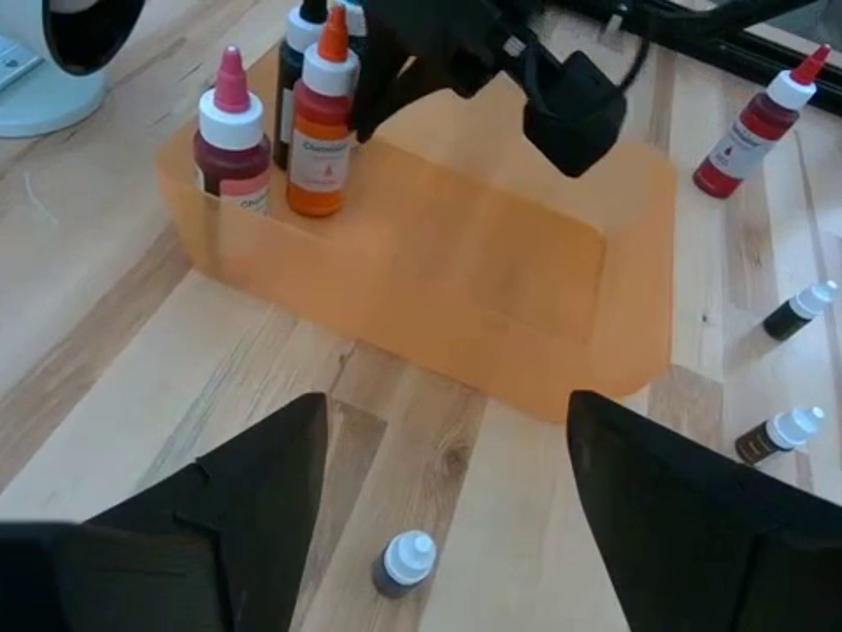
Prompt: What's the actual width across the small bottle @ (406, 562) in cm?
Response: Side to side, the width of the small bottle @ (406, 562) is about 1.9 centimeters.

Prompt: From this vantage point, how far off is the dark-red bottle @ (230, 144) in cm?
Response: In this image, the depth of the dark-red bottle @ (230, 144) is roughly 24.7 centimeters.

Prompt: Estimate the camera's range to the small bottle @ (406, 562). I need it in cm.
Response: The small bottle @ (406, 562) has a depth from the camera of 20.8 centimeters.

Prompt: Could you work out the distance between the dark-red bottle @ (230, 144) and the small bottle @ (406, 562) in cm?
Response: distance from the dark-red bottle @ (230, 144) to the small bottle @ (406, 562) is roughly 18.6 centimeters

